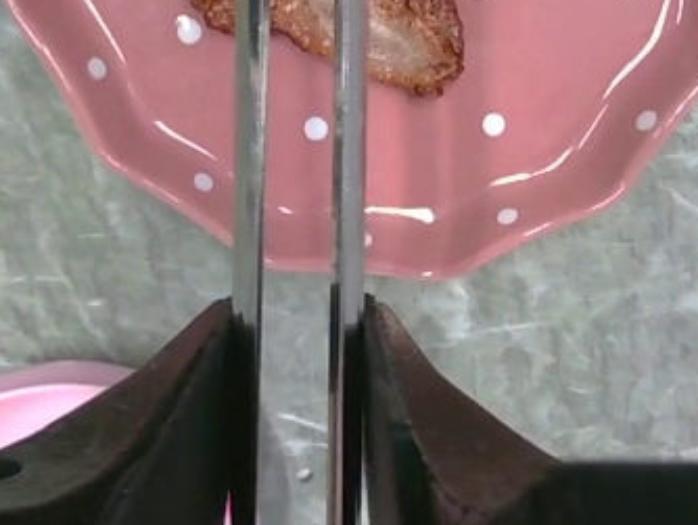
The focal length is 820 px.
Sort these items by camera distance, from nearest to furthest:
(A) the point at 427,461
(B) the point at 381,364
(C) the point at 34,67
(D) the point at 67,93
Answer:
(A) the point at 427,461
(B) the point at 381,364
(D) the point at 67,93
(C) the point at 34,67

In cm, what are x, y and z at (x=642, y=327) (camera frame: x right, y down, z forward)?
(9.2, 2.0, 26.2)

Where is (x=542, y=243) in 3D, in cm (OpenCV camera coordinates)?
(5.9, -0.6, 25.3)

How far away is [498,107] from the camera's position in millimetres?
230

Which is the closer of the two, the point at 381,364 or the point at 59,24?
the point at 381,364

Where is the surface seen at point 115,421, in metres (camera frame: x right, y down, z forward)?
(-0.026, 0.017, 0.091)

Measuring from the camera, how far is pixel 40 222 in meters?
0.247

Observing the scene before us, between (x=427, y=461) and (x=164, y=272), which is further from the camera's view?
(x=164, y=272)

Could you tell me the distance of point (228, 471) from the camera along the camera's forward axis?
0.135 m

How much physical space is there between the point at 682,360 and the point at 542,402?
1.82 inches

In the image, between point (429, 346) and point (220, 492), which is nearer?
point (220, 492)

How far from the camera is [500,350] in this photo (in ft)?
0.864

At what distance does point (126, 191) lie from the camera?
0.802ft

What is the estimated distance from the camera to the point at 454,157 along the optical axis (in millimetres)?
234

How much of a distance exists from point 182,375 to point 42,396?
0.137 metres

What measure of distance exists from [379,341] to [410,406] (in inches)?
1.01

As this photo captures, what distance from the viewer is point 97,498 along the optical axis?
0.222ft

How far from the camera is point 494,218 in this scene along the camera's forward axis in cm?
23.1

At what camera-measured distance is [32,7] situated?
0.207 m

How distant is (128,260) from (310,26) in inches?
3.63

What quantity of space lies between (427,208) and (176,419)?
0.152 m

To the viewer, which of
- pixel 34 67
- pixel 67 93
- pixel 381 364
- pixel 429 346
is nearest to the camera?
pixel 381 364
